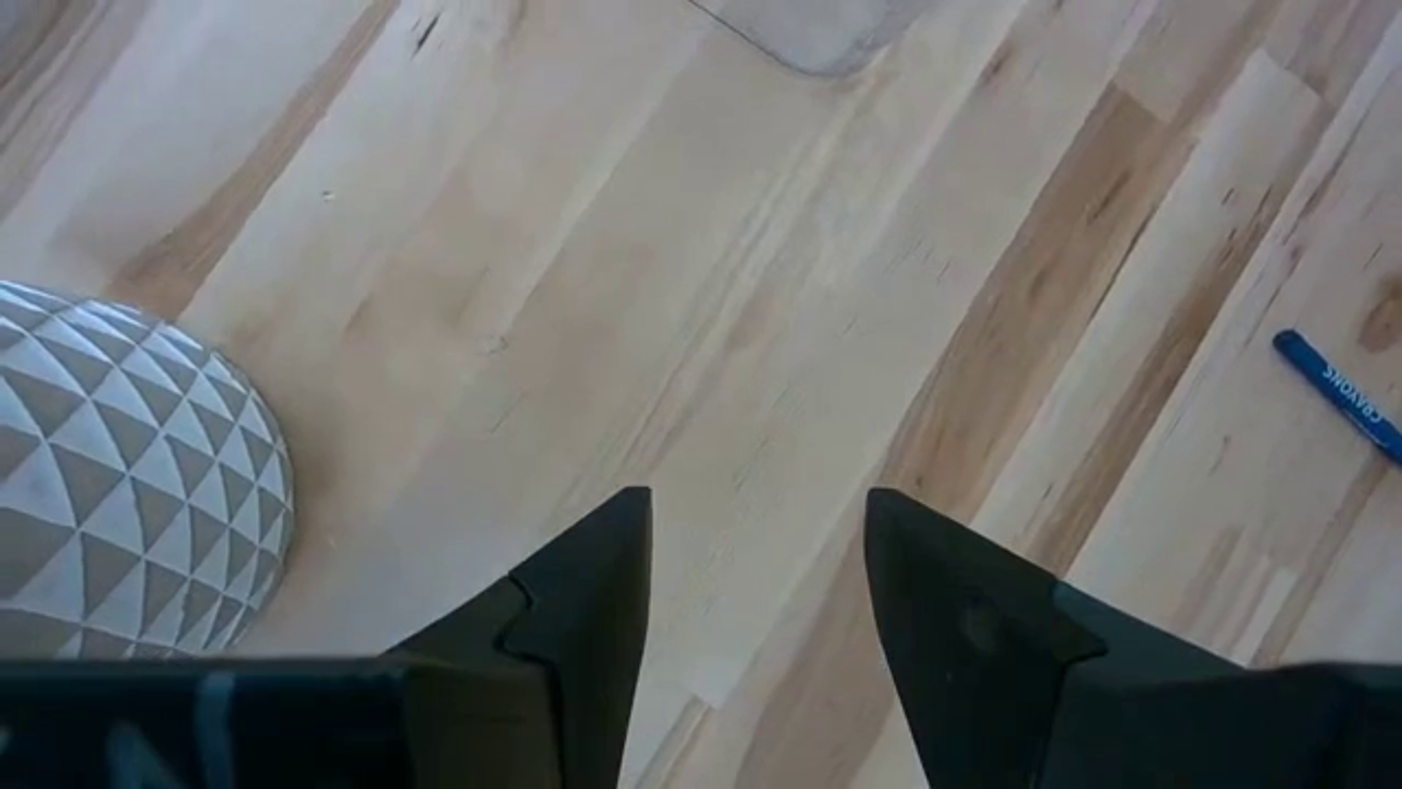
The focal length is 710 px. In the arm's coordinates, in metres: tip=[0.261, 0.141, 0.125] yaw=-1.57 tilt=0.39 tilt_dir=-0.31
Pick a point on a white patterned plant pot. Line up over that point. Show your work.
White patterned plant pot: at (143, 450)
Going straight down, the gripper lands at: (685, 464)
Gap right in the image ≈ -0.127 m
Gap up in the image ≈ 0.009 m
Image right, in the arm's axes = (cos(yaw), sin(yaw)) = (cos(-1.57), sin(-1.57)) = (0.001, -1.000)
Image up, in the arm's axes = (-sin(yaw), cos(yaw)) = (1.000, 0.001)
Move = gap right × image right + gap up × image up = -0.127 × (0.001, -1.000) + 0.009 × (1.000, 0.001) = (0.009, 0.127) m
New position = tip + move = (0.261, 0.141) + (0.009, 0.127) = (0.270, 0.268) m
Distance to move = √(0.009² + 0.127²) = 0.127 m
Lined up to begin with (within 0.02 m)? 0.127 ≥ 0.02, so no
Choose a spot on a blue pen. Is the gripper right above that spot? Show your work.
Blue pen: at (1326, 380)
Going straight down, the gripper lands at: (685, 464)
Gap right in the image ≈ 0.256 m
Gap up in the image ≈ 0.031 m
Image right, in the arm's axes = (cos(yaw), sin(yaw)) = (cos(-1.57), sin(-1.57)) = (0.001, -1.000)
Image up, in the arm's axes = (-sin(yaw), cos(yaw)) = (1.000, 0.001)
Move = gap right × image right + gap up × image up = 0.256 × (0.001, -1.000) + 0.031 × (1.000, 0.001) = (0.031, -0.256) m
New position = tip + move = (0.261, 0.141) + (0.031, -0.256) = (0.292, -0.115) m
Distance to move = √(0.031² + (-0.256)²) = 0.258 m
Lined up (within 0.02 m)? 0.258 ≥ 0.02, so no
